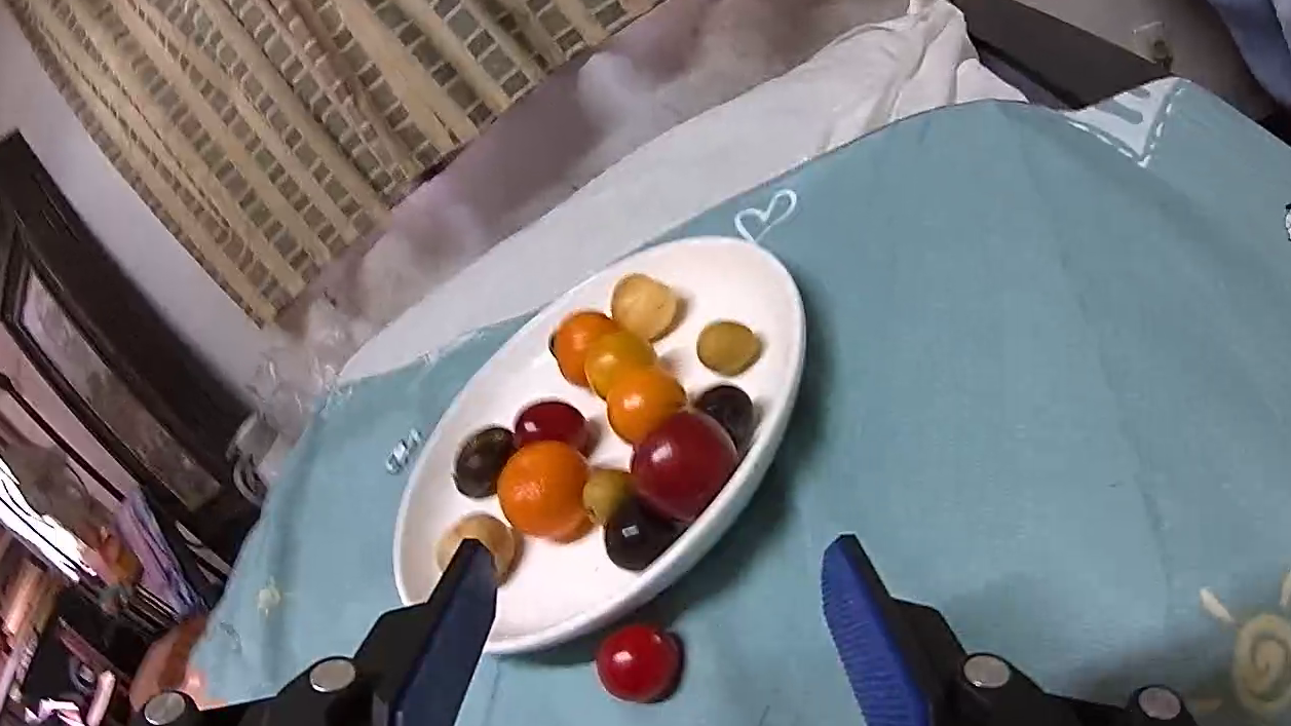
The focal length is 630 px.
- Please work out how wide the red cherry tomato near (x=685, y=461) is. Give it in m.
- 0.038 m
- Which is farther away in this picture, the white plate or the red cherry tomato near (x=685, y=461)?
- the white plate
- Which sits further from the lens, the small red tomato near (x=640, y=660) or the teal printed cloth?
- the small red tomato
